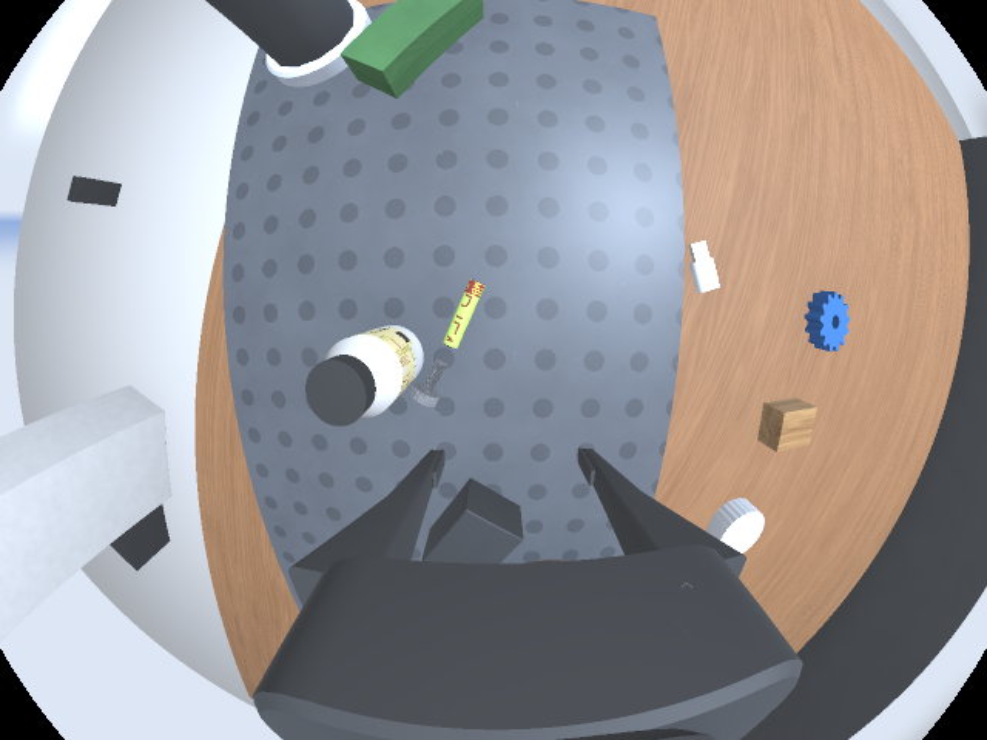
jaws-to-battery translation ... left: 1.1 in; up: 2.7 in; forward: 2.1 in
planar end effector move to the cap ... right: 8.1 in; down: 4.0 in
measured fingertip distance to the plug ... 7.1 in
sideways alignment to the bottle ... left: 2.5 in
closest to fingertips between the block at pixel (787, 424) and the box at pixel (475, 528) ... the box
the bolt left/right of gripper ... left
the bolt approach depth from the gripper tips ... 2.0 in
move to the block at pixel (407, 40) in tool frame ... left: 2.5 in; up: 9.9 in; forward: 0.8 in
